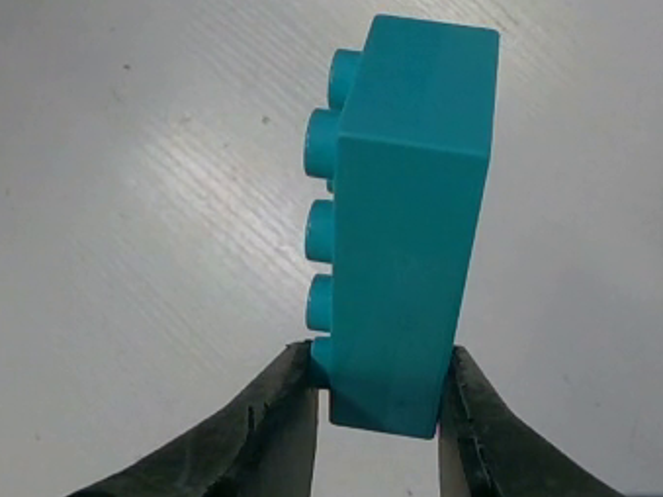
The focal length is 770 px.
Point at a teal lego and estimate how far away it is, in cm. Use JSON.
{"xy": [399, 143], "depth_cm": 9.3}
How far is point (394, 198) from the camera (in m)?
0.099
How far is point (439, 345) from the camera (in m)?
0.119
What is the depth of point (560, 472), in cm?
8.6
